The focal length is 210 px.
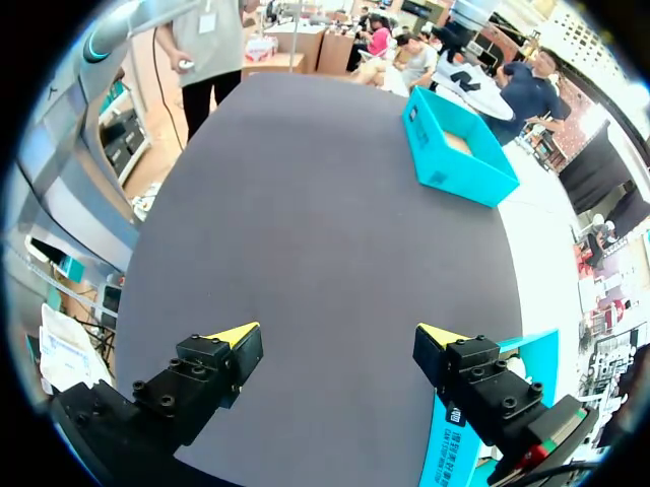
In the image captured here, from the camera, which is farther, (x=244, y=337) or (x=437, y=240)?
(x=437, y=240)

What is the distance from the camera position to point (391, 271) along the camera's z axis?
0.396m

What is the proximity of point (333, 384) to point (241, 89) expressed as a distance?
943 mm

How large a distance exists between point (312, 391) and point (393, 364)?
14.5 cm

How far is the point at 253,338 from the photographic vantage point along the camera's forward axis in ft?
0.333

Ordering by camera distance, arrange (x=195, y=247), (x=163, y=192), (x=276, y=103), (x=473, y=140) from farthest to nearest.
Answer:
(x=473, y=140), (x=276, y=103), (x=163, y=192), (x=195, y=247)

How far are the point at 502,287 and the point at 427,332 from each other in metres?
0.521

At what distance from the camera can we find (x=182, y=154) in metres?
0.414

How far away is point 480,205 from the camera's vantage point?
0.545 meters

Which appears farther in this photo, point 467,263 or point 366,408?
point 467,263

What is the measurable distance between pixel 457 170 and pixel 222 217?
54.2 centimetres

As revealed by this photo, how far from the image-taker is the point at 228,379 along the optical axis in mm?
69

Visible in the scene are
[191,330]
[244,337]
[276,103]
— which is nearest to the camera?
[244,337]

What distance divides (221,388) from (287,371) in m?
0.269

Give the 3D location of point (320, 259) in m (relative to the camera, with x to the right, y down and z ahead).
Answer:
(-0.033, 0.017, 0.378)

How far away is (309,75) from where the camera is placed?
698mm

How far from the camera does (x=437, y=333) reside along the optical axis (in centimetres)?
9.4

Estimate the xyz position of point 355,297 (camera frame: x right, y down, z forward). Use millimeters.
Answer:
(29, 83, 363)

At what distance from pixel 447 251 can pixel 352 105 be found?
57.6 centimetres

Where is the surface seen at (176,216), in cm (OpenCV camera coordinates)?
(-34.1, -6.9, 35.0)

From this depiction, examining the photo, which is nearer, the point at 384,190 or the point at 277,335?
the point at 277,335

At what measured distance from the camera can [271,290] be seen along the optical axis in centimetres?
33.9

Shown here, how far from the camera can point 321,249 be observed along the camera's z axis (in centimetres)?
38.6
